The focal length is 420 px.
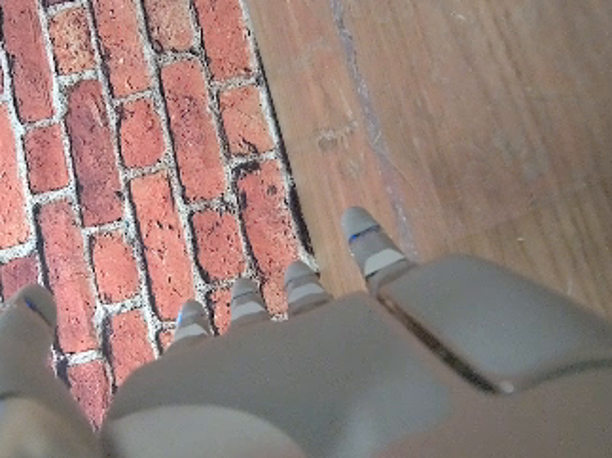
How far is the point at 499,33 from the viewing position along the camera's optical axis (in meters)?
0.165

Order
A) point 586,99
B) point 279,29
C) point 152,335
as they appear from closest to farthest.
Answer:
point 586,99 < point 279,29 < point 152,335

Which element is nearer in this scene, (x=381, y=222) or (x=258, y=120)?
(x=381, y=222)

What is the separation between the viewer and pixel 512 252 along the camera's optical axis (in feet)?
0.624

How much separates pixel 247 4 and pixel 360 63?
1.113ft

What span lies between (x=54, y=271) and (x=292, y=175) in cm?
33.1

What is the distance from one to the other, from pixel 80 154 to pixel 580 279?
52.1 centimetres

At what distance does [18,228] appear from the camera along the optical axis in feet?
1.588

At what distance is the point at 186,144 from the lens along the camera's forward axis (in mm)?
529

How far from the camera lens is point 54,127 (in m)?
0.501

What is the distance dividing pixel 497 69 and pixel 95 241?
47.4 cm

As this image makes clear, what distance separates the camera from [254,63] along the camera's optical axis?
0.551 meters

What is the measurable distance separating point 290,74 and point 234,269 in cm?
22.4

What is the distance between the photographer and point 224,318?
1.709 feet

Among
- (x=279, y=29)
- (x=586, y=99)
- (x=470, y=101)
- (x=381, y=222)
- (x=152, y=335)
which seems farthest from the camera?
(x=152, y=335)

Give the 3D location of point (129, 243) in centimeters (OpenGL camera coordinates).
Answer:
(-22.6, -1.8, -50.8)

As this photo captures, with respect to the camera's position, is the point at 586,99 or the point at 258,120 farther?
the point at 258,120

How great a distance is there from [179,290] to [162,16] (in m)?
0.340

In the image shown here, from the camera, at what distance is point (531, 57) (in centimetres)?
15.6

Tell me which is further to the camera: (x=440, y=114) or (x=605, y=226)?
(x=440, y=114)

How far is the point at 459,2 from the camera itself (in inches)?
7.03

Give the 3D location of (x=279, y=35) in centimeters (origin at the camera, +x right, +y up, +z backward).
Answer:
(-3.0, 18.1, -43.7)

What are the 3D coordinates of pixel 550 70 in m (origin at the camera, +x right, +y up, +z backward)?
(0.068, 0.043, -0.151)
